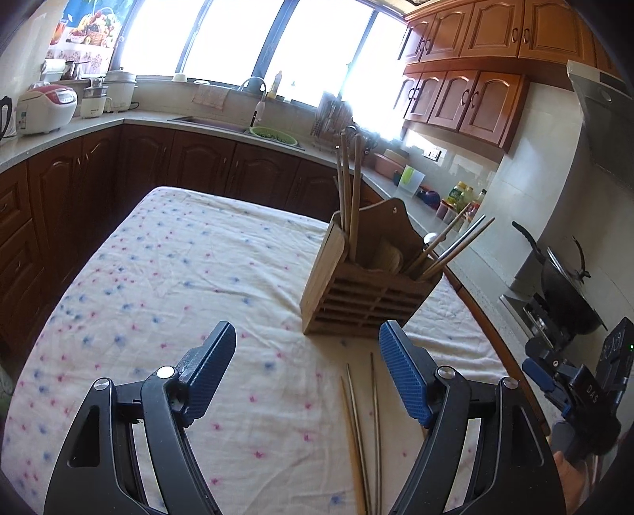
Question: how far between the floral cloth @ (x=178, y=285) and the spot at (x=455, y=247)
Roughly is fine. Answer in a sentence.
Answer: That's roughly 355 millimeters.

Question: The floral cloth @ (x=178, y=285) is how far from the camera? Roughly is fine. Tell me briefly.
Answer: 285 millimeters from the camera.

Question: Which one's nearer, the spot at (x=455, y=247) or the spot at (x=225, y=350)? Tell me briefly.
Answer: Should be the spot at (x=225, y=350).

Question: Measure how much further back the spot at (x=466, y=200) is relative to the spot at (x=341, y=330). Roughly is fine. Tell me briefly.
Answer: 784 millimeters farther.

